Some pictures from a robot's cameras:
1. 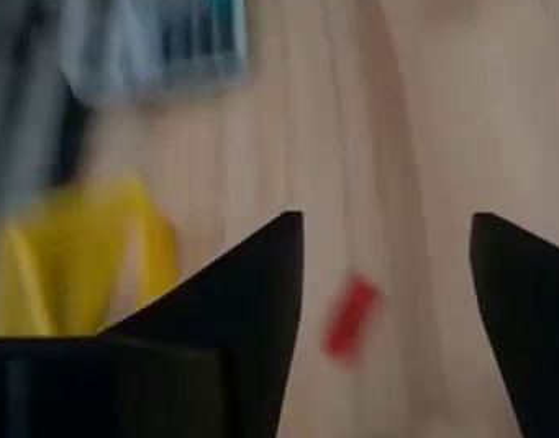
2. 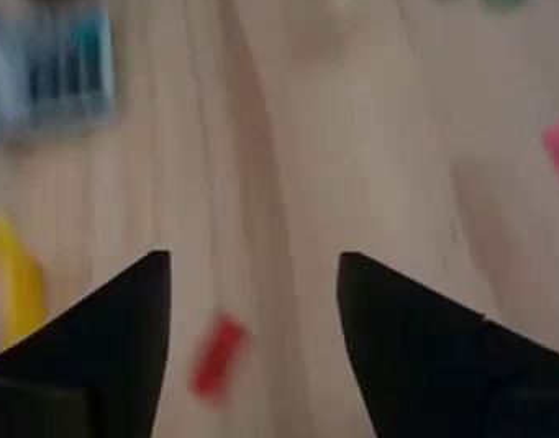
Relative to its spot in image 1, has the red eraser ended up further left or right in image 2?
left
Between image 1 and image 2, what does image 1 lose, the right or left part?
right
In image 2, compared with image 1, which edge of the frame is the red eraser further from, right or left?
right
